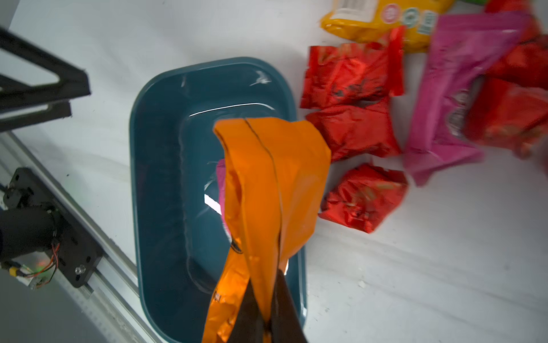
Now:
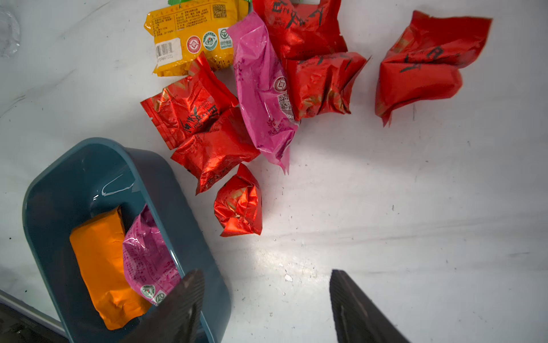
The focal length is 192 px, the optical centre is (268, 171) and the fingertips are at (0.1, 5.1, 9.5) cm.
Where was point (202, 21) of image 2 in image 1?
out of view
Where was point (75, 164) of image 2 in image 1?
[202, 77]
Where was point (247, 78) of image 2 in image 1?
[450, 75]
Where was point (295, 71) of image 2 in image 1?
[505, 92]
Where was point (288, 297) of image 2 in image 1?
[353, 301]
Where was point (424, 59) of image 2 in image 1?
out of view
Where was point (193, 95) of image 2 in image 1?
[374, 65]
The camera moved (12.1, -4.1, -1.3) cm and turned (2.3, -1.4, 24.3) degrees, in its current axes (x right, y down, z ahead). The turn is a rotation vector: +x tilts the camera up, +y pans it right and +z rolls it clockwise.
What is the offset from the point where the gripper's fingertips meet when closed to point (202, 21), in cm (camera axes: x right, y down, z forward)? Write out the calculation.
In image 1: out of view, so can't triangulate
Estimated depth ≈ 18.5 cm
Right of the camera ≈ -6.4 cm
Down from the camera ≈ -13.4 cm
From the fingertips = (right, down, depth) - fingertips = (-6.4, -13.4, 18.5) - (0.1, 5.1, 9.5) = (-6.5, -18.5, 9.0) cm
Between the fingers? no
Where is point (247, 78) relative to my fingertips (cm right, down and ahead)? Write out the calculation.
In image 1: (450, 75)
Lens distortion: small
Without the rotation = (450, 75) rotated by (-2.3, 1.4, -24.3) degrees = (400, 16)
Shift in x = 400 - 247 = 153 px
Pixels from centre = 400 - 268 = 132 px
Depth = (focal length × move right - pixels from centre × move ahead) / shift = (192 × 12.1 - 132 × (-1.3)) / 153 = (2323.2 - (-171.6)) / 153 = 2494.8 / 153 = 16.3 cm
Right of the camera ≈ -1.8 cm
Down from the camera ≈ -7.3 cm
From the fingertips = (right, down, depth) - fingertips = (-1.8, -7.3, 16.3) - (0.1, 5.1, 9.5) = (-1.9, -12.4, 6.8) cm
Between the fingers? no
